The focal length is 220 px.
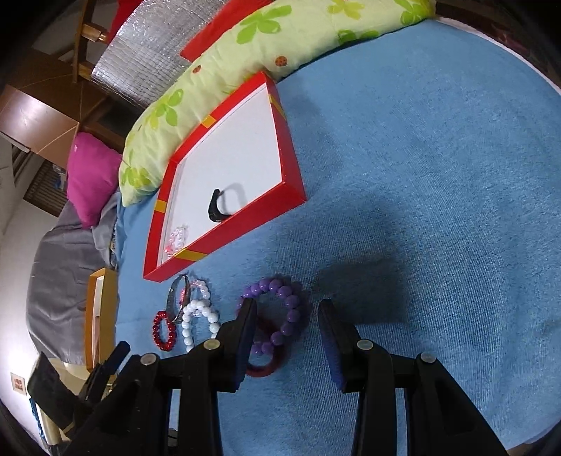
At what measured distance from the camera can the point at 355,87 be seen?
0.591 ft

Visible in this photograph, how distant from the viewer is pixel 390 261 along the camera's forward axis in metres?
0.12

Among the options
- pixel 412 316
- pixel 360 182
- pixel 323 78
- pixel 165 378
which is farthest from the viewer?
pixel 323 78

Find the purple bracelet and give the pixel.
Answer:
(291,312)

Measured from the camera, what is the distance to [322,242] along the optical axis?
14.9 centimetres

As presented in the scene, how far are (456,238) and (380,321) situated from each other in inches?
2.61

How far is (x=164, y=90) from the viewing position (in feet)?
2.29

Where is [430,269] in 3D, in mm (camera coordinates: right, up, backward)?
(82, -12, -101)

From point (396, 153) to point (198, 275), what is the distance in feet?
0.74

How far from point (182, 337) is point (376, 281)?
219mm

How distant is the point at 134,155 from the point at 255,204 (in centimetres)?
43.3

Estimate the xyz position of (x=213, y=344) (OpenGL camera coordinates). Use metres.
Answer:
(-0.029, -0.039, -0.078)

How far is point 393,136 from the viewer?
138mm

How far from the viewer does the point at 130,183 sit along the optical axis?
413 millimetres

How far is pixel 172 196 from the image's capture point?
362 mm

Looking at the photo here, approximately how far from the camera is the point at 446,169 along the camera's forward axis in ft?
0.35

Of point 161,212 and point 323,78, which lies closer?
point 323,78

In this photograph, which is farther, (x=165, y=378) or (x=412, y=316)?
(x=412, y=316)
